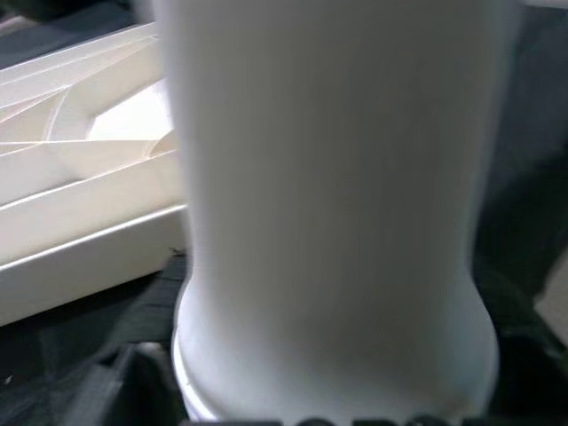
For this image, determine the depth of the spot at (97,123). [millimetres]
279 mm
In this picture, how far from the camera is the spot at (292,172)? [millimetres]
54 mm
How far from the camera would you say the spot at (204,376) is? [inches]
2.5 in
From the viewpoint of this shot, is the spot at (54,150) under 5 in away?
No
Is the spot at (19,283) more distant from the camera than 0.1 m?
Yes
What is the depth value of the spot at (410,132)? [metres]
0.052 m
